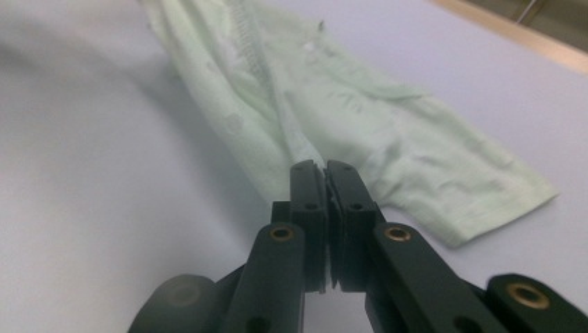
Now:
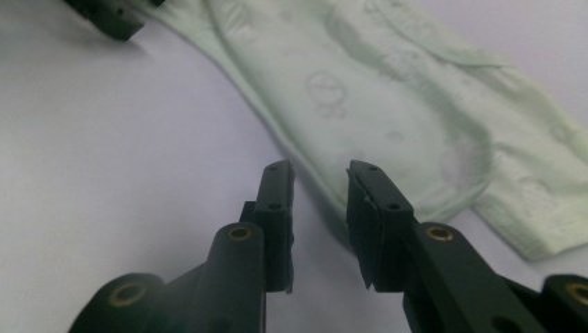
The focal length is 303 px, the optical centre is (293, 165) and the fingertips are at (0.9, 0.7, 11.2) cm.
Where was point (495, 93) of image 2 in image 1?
[419, 118]
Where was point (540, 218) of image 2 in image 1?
[457, 213]
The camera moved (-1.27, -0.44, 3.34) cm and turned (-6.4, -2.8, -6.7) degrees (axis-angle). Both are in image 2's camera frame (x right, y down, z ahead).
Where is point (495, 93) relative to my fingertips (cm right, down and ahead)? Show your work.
Same point in image 1: (419, 118)
Lens distortion: small
With the camera's turn undone = (419, 118) rotated by (6.4, 2.8, 6.7) degrees = (447, 98)
Disparity in x = 447 − 495 = -48 px
Pixels from centre = 447 − 293 = 154 px
Depth = (focal length × move right − pixels from centre × move ahead) ÷ disparity = (303 × (-1.27) − 154 × 3.34) ÷ (-48) = (-384.81 − 514.36) ÷ (-48) = -899.17 ÷ (-48) = 18.7 cm
Right of the camera = (x − centre x) × depth ÷ focal length = (495 − 293) × 18.7 ÷ 303 = 12.5 cm
Down from the camera = (y − centre y) × depth ÷ focal length = (93 − 165) × 18.7 ÷ 303 = -4.4 cm
Offset = (right, down, depth) − fingertips = (12.5, -4.4, 18.7) − (0.9, 0.7, 11.2) = (11.6, -5.1, 7.5) cm
Between the fingers? no
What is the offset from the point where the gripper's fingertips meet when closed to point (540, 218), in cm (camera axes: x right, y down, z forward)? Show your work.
Same point in image 1: (457, 213)
Lens distortion: small
With the camera's turn undone = (457, 213) rotated by (6.4, 2.8, 6.7) degrees = (469, 200)
Disparity in x = 469 − 540 = -71 px
Pixels from centre = 469 − 293 = 176 px
Depth = (focal length × move right − pixels from centre × move ahead) ÷ disparity = (303 × (-1.27) − 176 × 3.34) ÷ (-71) = (-384.81 − 587.84) ÷ (-71) = -972.65 ÷ (-71) = 13.7 cm
Right of the camera = (x − centre x) × depth ÷ focal length = (540 − 293) × 13.7 ÷ 303 = 11.2 cm
Down from the camera = (y − centre y) × depth ÷ focal length = (218 − 165) × 13.7 ÷ 303 = 2.4 cm
Offset = (right, down, depth) − fingertips = (11.2, 2.4, 13.7) − (0.9, 0.7, 11.2) = (10.3, 1.7, 2.5) cm
Between the fingers? no
